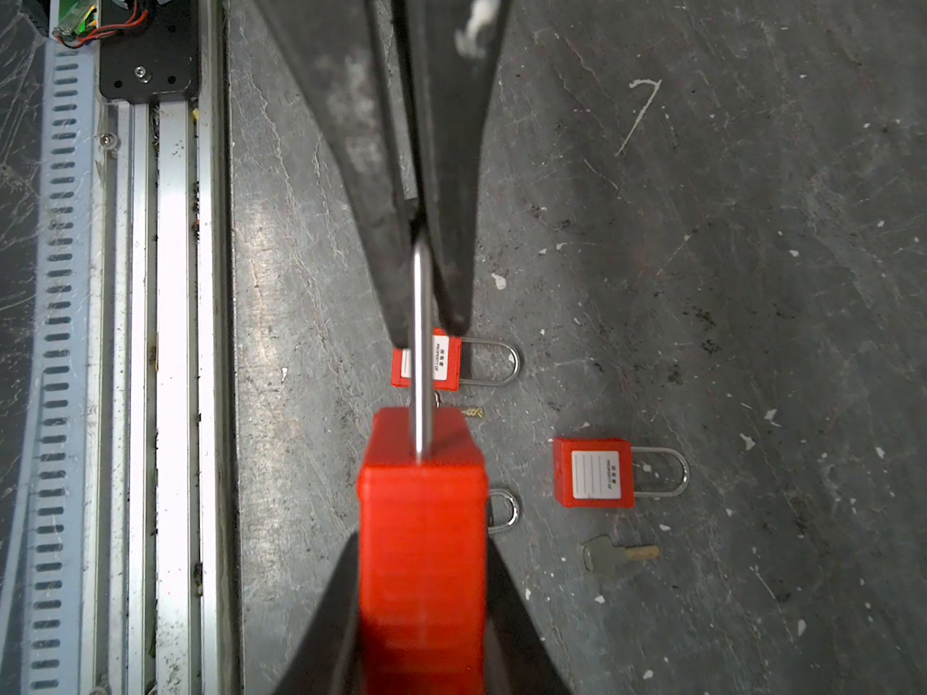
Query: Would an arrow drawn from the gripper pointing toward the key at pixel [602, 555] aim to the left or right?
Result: right
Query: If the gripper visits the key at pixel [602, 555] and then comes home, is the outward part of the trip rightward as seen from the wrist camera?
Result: yes
